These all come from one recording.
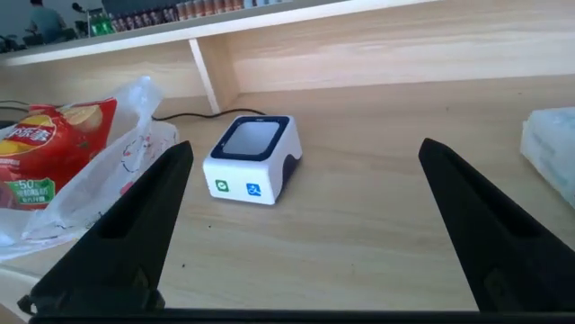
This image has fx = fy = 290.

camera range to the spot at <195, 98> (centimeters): 73.2
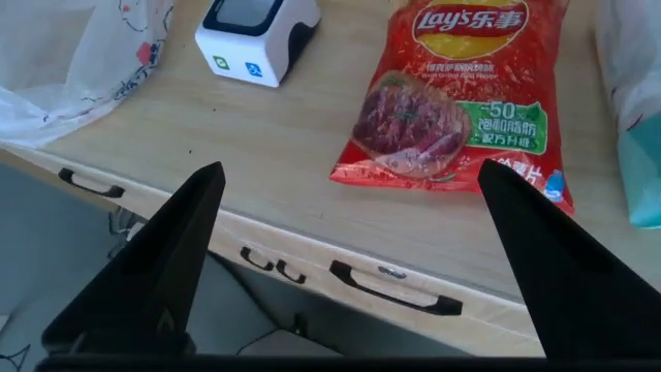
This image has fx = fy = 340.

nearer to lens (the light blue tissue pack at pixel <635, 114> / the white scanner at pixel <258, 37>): light blue tissue pack
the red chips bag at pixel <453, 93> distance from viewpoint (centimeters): 24.9
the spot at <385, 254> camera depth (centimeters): 28.5
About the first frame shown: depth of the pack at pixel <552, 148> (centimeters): 29.8
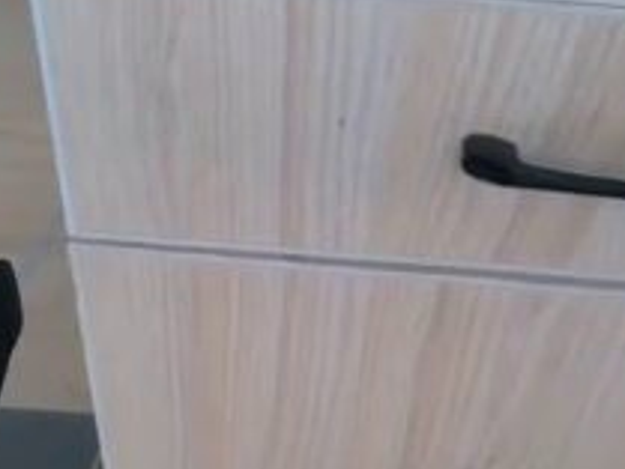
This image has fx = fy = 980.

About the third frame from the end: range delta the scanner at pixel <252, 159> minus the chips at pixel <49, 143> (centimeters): -5.4
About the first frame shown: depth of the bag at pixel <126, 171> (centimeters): 40.6
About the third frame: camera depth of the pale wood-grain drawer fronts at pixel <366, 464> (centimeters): 53.7
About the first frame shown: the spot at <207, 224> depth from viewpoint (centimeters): 36.7
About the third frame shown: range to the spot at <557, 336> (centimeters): 45.8
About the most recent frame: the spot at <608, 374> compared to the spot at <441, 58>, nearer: spot at <441, 58>
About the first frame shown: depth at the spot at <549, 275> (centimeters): 6.3
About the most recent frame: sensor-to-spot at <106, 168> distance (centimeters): 39.7
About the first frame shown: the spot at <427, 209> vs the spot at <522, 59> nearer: spot at <427, 209>
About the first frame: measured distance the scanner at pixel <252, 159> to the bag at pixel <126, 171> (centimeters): 18.8
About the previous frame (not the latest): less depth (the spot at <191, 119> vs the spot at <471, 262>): spot at <471, 262>
